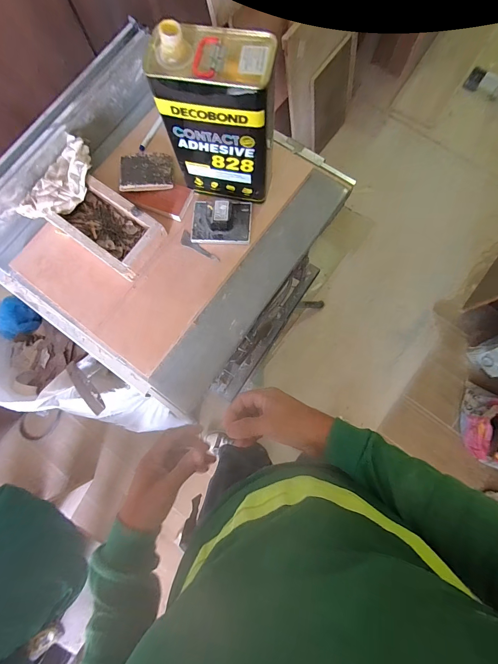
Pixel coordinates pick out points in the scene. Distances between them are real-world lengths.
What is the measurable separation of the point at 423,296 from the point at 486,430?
2.036ft

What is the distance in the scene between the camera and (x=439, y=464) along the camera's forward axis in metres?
1.35

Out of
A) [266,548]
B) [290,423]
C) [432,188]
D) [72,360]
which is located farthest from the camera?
[432,188]

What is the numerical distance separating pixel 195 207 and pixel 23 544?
3.359 feet

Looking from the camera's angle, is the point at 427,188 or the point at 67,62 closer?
the point at 67,62

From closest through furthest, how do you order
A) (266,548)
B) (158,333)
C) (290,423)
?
1. (266,548)
2. (290,423)
3. (158,333)

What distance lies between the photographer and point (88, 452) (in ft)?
4.70

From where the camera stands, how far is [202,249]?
61.7 centimetres

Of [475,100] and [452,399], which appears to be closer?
[452,399]

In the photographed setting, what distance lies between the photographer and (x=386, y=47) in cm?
178.5

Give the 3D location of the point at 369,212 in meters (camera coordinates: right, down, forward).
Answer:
(0.606, -0.602, 1.573)

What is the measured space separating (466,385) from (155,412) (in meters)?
1.36

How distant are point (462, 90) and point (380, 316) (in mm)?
1399

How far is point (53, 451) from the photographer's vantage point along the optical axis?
1425mm

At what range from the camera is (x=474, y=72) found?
1.70 meters

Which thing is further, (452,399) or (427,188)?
(427,188)

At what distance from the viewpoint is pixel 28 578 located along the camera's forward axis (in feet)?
2.70

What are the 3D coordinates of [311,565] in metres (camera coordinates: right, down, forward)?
(0.054, 0.203, 0.271)

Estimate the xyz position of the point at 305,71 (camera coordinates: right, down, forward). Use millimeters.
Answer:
(230, -1066, 1274)

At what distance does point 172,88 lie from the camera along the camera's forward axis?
415mm

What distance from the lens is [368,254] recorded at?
5.023ft

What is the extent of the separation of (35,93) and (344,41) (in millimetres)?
1246

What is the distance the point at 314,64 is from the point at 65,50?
938 millimetres
